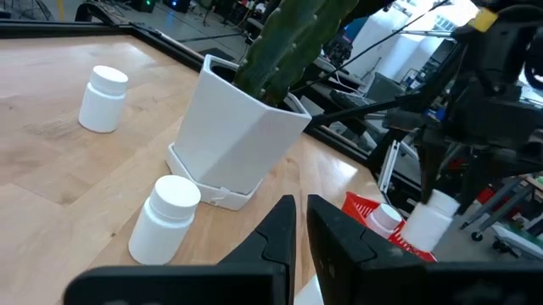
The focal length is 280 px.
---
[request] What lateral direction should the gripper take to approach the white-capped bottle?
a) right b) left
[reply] b
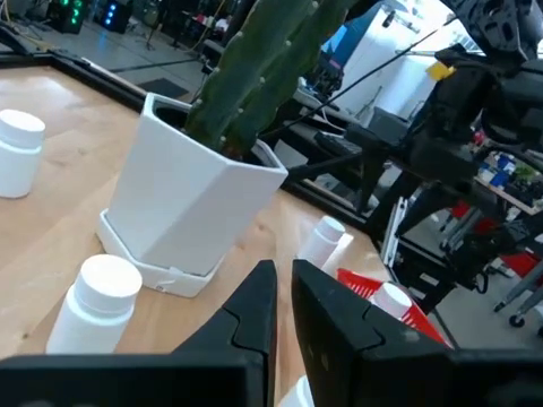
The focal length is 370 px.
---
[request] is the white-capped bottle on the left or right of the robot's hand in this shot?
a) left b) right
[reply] a
